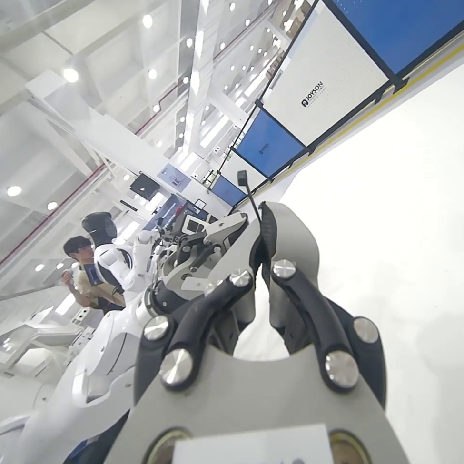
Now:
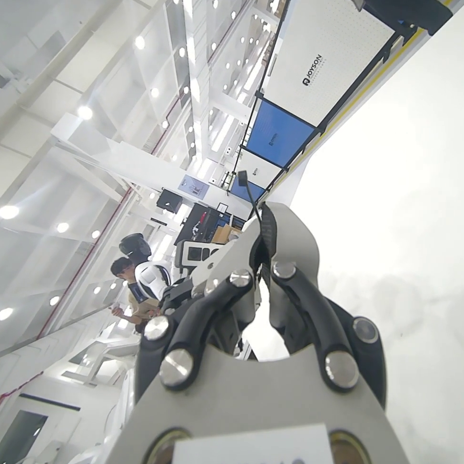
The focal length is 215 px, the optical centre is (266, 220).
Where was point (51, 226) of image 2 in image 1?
[0, 187]
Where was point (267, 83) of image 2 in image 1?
[269, 94]
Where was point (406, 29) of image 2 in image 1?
[398, 80]
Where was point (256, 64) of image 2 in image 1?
[260, 73]
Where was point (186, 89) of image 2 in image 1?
[186, 79]
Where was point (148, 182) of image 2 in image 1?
[125, 163]
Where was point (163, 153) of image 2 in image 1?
[148, 137]
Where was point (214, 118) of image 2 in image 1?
[209, 114]
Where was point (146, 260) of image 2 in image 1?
[109, 242]
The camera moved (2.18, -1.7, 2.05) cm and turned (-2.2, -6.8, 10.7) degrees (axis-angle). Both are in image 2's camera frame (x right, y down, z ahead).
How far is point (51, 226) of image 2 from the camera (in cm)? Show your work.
Same point in image 1: (0, 187)
Lens distortion: too large to triangulate
Estimated depth ≈ 455.0 cm
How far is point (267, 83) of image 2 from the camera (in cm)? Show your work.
Same point in image 1: (269, 94)
Lens distortion: small
Corrected for the turn = (269, 94) rotated by (2.2, 6.8, -10.7) degrees = (270, 82)
Disparity in x = 270 − 267 = 3 px, too small to triangulate
Estimated depth ≈ 277.8 cm
